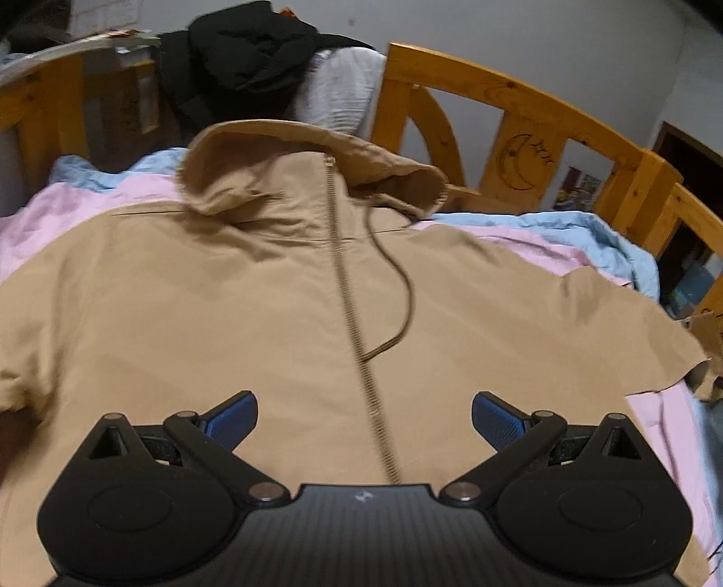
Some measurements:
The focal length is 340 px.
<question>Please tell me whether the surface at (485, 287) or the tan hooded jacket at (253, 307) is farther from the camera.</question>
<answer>The surface at (485, 287) sits farther back.</answer>
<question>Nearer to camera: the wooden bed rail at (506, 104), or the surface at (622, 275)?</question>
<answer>It's the wooden bed rail at (506, 104).</answer>
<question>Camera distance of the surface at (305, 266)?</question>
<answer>Around 31.9 cm.</answer>
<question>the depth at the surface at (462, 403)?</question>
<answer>Around 26.4 cm.</answer>
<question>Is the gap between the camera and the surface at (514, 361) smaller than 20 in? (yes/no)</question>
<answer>yes</answer>
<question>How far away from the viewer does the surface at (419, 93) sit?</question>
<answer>71.6 cm.</answer>
